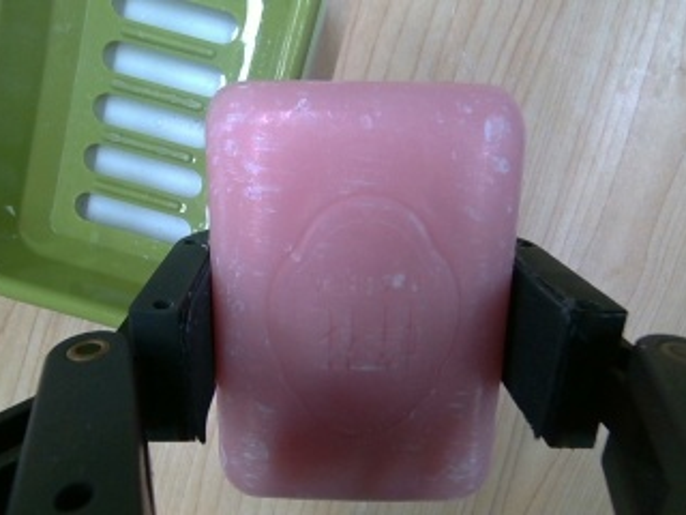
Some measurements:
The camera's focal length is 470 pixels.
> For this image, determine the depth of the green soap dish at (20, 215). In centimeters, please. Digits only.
14
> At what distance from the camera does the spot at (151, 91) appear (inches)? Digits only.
6
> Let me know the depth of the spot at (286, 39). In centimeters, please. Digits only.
12
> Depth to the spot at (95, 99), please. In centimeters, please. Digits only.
14
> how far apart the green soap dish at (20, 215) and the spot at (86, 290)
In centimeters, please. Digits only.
4
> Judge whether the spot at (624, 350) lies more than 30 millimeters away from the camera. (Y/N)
Y
